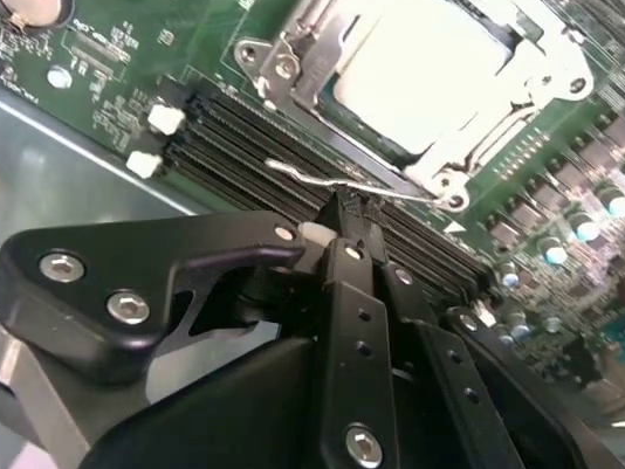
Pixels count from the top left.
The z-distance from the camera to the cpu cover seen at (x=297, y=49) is 14.9 centimetres.
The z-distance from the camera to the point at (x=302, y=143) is 17.3 centimetres.
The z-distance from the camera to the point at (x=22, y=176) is 16.0 centimetres.
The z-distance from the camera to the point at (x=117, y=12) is 15.2 centimetres.
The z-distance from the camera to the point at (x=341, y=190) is 15.3 centimetres.
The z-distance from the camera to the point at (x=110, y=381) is 6.8 centimetres.
